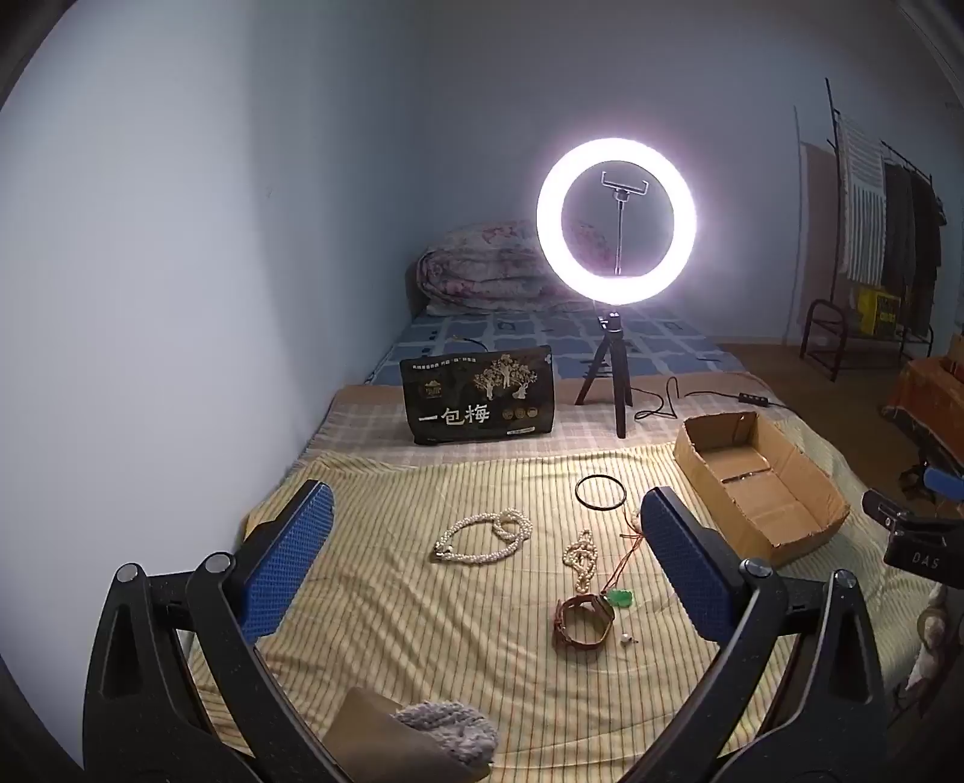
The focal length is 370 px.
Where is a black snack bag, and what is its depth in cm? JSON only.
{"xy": [497, 393], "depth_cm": 58.4}
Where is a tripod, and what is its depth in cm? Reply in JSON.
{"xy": [614, 346], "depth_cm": 58.7}
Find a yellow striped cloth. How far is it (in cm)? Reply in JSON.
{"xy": [390, 621], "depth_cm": 30.9}
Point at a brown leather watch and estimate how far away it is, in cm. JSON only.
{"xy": [597, 607], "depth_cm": 30.5}
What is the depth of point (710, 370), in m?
0.816
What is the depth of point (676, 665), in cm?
23.2
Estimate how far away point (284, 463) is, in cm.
53.3
